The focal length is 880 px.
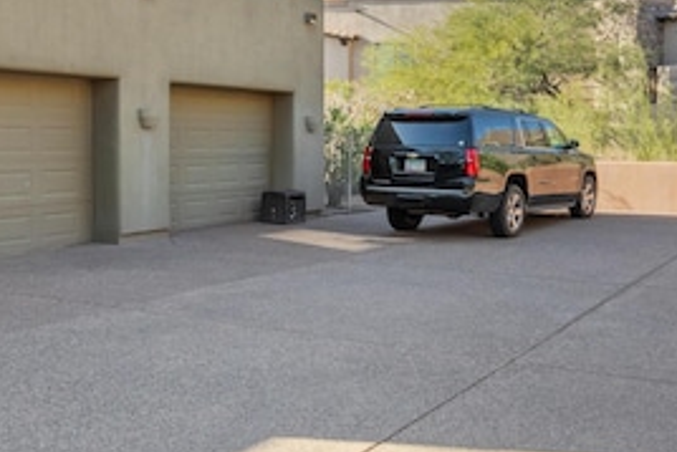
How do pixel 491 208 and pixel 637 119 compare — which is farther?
pixel 637 119

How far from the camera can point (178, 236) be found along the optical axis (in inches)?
479

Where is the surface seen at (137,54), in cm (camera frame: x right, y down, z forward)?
(-244, -216, 1134)

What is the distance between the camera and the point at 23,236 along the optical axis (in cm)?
1063

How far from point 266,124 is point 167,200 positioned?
270 cm

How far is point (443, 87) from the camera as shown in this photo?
83.7 ft

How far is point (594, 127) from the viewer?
1823 centimetres

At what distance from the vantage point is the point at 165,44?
1174 centimetres

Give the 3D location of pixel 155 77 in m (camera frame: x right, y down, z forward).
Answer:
(-2.28, -1.92, 11.62)

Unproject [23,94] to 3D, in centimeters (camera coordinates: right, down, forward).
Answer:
(-347, -151, 1050)

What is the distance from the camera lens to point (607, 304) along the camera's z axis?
7.49m

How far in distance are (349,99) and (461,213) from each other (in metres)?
12.4

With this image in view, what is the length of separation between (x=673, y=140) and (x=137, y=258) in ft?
36.9

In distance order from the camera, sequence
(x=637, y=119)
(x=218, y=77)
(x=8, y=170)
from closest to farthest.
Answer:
1. (x=8, y=170)
2. (x=218, y=77)
3. (x=637, y=119)

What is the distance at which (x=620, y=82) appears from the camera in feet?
78.9

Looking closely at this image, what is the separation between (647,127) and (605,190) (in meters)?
1.95

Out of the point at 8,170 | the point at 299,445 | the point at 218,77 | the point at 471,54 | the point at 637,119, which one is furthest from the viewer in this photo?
the point at 471,54

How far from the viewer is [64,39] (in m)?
10.4

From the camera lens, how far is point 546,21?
2673 centimetres

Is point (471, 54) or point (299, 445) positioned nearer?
point (299, 445)

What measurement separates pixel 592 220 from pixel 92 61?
8.16 metres

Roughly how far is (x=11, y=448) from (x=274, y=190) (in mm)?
9884
